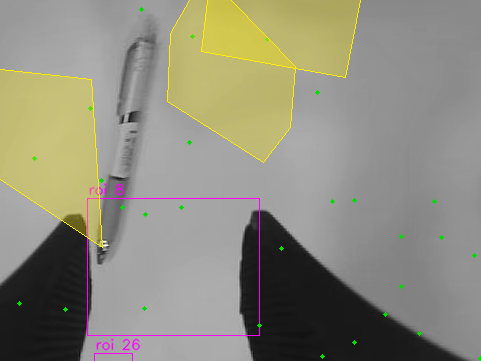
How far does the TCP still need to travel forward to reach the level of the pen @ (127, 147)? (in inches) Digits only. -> 6.4
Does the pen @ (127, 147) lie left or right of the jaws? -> left
